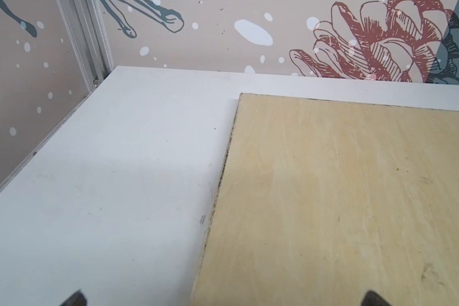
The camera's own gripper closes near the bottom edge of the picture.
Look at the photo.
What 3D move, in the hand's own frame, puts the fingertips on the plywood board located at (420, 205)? 6.2 inches to the right, 1.9 inches down and 4.4 inches forward.
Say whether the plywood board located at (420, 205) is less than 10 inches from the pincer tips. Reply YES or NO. YES.
